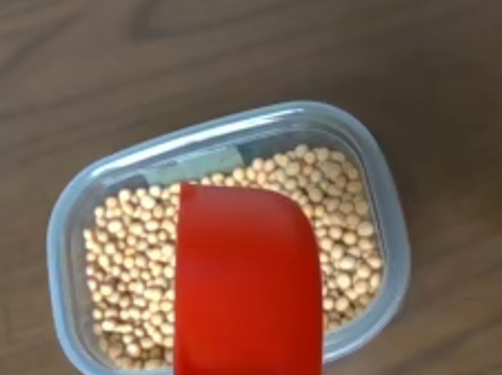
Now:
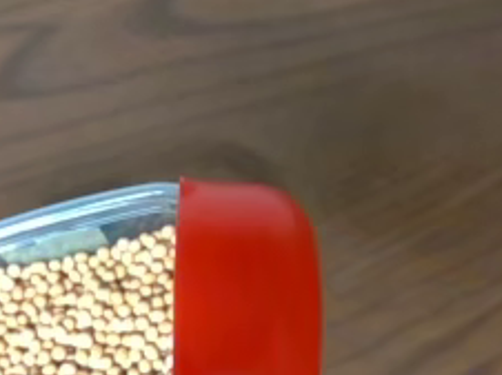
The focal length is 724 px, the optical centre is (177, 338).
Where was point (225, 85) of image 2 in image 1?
[353, 17]
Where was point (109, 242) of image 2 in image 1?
[245, 163]
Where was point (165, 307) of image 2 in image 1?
hidden
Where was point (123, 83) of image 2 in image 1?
[252, 19]
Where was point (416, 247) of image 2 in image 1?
out of view
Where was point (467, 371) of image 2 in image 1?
out of view
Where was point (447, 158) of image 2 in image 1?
out of view
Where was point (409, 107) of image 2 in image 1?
out of view
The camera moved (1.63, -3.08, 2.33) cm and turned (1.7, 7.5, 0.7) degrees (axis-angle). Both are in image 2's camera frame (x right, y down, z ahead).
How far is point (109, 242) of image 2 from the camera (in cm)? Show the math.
Same point in image 1: (245, 163)
Lens distortion: small
Without the rotation = (245, 163) rotated by (-1.7, -7.5, -0.7) degrees = (148, 186)
Shift in y = 186 − 242 = -56 px
Pixels from centre = 186 − 338 = -152 px
Depth = (focal length × move down − pixels from centre × move ahead) ÷ shift = (724 × (-3.08) − (-152) × 2.33) ÷ (-56) = (-2229.92 − (-354.16)) ÷ (-56) = -1875.76 ÷ (-56) = 33.5 cm
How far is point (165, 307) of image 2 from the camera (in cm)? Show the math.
Same point in image 1: hidden, so can't triangulate
Estimated depth ≈ 31.3 cm
